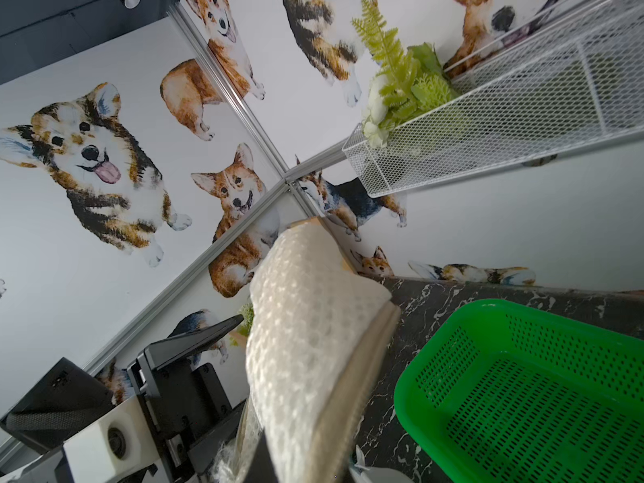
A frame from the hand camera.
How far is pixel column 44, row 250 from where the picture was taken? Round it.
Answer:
54 cm
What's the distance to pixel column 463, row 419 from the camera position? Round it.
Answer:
48 cm
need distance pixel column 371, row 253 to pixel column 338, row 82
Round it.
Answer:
50 cm
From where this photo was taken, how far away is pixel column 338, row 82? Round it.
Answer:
59 cm
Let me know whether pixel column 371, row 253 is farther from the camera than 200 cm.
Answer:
nope
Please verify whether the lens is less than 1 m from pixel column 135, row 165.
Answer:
yep
